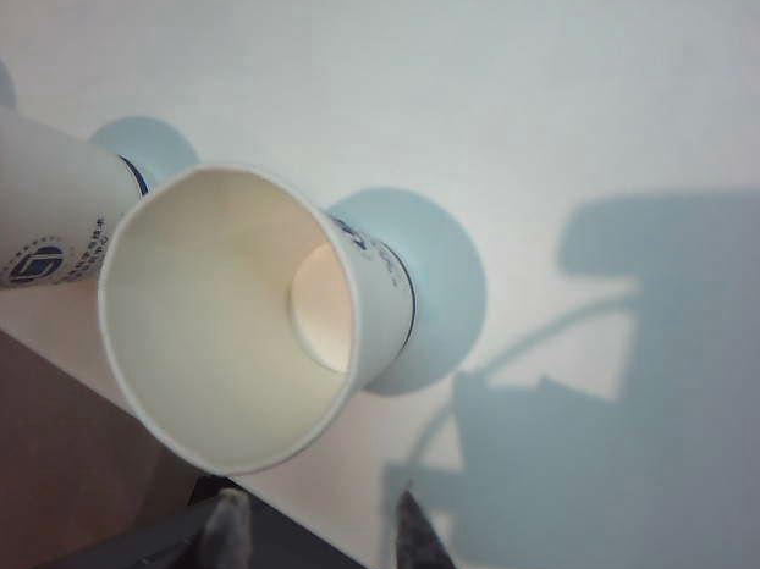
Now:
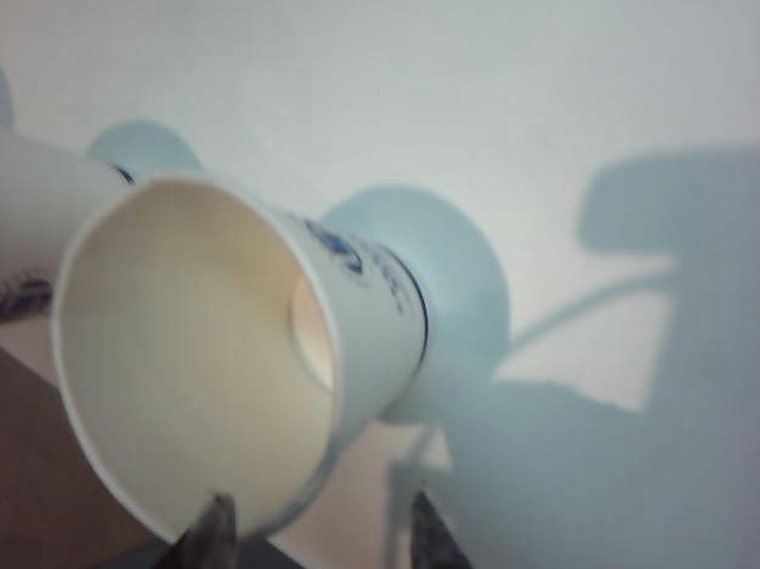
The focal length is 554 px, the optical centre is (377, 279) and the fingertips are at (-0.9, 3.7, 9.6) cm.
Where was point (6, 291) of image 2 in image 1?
[26, 254]
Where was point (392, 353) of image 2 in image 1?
[389, 338]
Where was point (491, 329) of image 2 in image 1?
[471, 320]
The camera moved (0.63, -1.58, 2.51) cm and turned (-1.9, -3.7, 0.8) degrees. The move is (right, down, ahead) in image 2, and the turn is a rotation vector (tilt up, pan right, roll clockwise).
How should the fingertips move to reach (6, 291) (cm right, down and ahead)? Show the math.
In image 1: (26, 254)
Lens distortion: small
Without the rotation = (26, 254) rotated by (1.9, 3.7, -0.8) degrees = (73, 241)
Disparity in x = 73 - 6 = 67 px
Pixels from centre = 73 - 377 = -304 px
Depth = (focal length × move right - pixels from centre × move ahead) / disparity = (554 × 0.63 - (-304) × 2.51) / 67 = (349.02 - (-763.04)) / 67 = 1112.06 / 67 = 16.6 cm
Right of the camera = (x - centre x) × depth / focal length = (6 - 377) × 16.6 / 554 = -11.1 cm
Down from the camera = (y - centre y) × depth / focal length = (291 - 279) × 16.6 / 554 = 0.4 cm
From the fingertips = (right, down, depth) - fingertips = (-11.1, 0.4, 16.6) - (-0.9, 3.7, 9.6) = (-10.2, -3.3, 7.0) cm
Between the fingers? no
